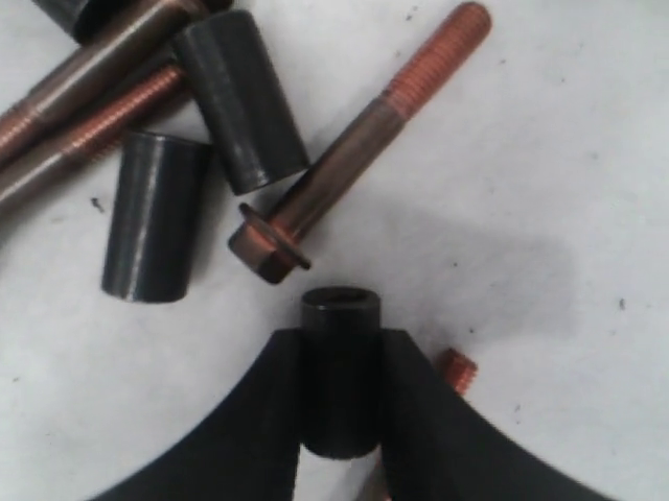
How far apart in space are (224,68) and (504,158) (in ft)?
0.219

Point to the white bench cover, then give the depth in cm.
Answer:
(585, 125), 12.3 cm

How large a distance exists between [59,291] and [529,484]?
10.2 centimetres

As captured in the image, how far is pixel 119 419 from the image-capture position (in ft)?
0.395

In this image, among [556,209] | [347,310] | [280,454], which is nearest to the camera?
[280,454]

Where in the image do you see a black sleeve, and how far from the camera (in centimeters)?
(340,307), 10.4 centimeters

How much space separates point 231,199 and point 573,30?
87mm

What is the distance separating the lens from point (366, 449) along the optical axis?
0.353 ft

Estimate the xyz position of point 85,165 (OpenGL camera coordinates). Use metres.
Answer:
(-0.053, 0.013, -0.110)

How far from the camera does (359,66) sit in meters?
0.117

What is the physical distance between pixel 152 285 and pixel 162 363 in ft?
0.083

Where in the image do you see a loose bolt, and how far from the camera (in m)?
[355, 157], 0.112 m

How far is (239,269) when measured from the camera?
12.0 centimetres

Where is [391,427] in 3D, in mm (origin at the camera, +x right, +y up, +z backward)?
(11, -38, -98)

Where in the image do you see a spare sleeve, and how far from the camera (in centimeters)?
(158, 219), 10.3 centimeters

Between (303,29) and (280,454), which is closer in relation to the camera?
(280,454)

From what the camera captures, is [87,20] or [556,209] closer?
[87,20]

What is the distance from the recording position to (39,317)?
0.116 metres

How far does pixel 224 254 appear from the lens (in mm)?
119

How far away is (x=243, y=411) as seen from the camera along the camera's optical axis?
8.1 cm

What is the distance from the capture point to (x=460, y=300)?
0.125 m
